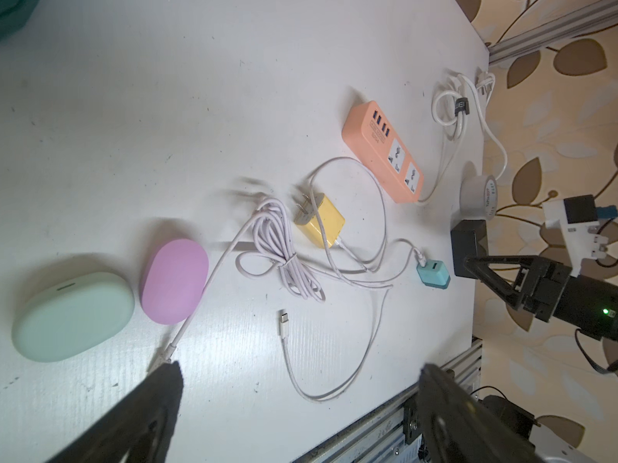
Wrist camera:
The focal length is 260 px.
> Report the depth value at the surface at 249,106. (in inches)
About 9.5 inches.
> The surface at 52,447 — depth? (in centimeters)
16.0 centimeters or so.
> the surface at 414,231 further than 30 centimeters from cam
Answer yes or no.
yes
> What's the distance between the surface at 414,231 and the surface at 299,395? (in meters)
Around 0.306 meters, point to point.
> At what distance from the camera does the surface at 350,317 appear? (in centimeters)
Close to 35.2 centimeters.
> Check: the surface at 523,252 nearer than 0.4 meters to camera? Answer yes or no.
no
